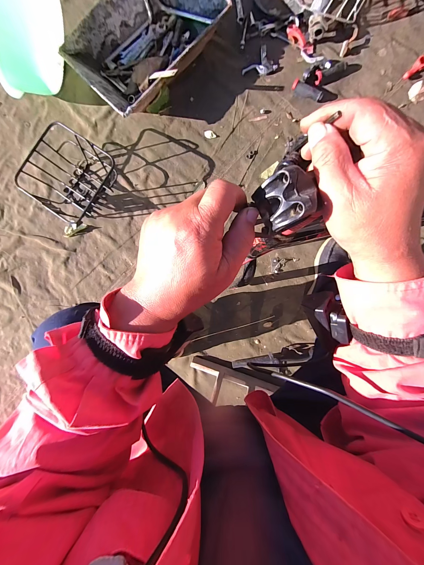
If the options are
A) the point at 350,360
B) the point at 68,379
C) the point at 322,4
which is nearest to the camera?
the point at 68,379

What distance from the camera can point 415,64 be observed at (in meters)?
0.717

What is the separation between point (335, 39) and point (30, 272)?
4.312ft

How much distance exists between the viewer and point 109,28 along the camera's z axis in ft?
2.325

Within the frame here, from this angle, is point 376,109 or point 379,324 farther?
point 379,324

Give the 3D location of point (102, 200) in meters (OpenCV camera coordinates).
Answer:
(-0.383, -0.289, 0.787)

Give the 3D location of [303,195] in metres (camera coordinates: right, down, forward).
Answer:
(0.069, -0.065, 0.169)

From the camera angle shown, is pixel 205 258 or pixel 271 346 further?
pixel 271 346

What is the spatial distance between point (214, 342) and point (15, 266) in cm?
76.6

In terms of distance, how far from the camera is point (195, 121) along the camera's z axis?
2.538 feet

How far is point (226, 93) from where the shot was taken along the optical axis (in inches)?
30.05

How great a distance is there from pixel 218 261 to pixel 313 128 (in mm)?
126

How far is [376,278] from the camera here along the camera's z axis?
0.188 m

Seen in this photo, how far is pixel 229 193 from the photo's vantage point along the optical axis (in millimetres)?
170

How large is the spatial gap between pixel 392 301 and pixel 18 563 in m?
0.310

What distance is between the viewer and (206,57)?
758 mm

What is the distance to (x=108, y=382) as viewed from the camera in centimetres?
18.7

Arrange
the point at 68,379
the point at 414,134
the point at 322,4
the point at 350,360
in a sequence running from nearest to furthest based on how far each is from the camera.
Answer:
the point at 414,134 → the point at 68,379 → the point at 350,360 → the point at 322,4

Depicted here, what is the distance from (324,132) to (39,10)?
91.1cm

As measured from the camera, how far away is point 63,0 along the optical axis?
0.761m

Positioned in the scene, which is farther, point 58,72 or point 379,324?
point 58,72

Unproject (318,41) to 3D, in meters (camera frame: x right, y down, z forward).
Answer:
(0.353, -0.805, 0.748)

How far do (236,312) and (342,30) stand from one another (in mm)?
981
